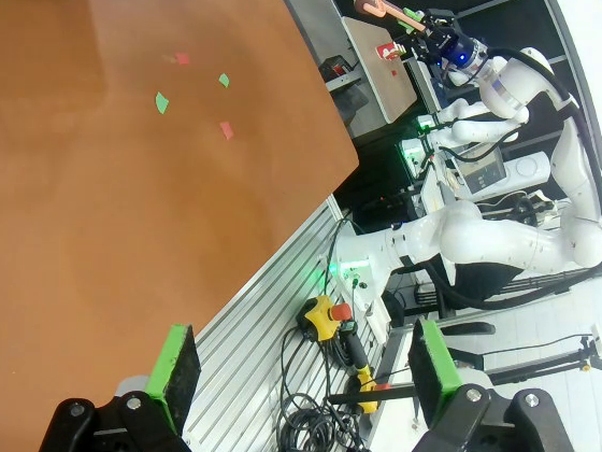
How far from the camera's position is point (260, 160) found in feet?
2.342

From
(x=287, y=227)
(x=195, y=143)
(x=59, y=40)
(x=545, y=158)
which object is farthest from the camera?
(x=545, y=158)

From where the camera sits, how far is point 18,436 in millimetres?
252

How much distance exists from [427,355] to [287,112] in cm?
78.5

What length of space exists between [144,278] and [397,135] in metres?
2.040

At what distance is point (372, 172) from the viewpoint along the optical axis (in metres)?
2.338

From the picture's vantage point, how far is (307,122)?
3.041 ft

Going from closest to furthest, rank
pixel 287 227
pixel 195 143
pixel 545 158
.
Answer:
pixel 195 143 → pixel 287 227 → pixel 545 158

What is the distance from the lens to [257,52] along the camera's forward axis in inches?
31.72

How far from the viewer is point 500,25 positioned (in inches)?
108.67

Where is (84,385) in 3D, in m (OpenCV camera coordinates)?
(-0.220, 0.163, 0.331)

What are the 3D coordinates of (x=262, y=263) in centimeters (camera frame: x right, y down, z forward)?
(-6.3, 6.1, 63.6)

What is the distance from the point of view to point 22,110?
0.340 metres

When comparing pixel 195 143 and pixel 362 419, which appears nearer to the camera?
pixel 195 143

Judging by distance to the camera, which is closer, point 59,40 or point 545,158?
point 59,40

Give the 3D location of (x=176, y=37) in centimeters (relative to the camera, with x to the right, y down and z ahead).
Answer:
(-21.3, -32.3, 59.2)

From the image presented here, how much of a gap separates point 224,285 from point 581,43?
3.415 meters

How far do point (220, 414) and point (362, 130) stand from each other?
205.6 cm

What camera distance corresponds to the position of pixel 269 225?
2.239 feet

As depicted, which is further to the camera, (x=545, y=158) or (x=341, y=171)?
(x=545, y=158)

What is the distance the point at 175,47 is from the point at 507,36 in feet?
10.694

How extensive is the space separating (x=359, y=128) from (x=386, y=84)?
384 millimetres

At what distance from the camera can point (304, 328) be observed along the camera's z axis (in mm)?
832
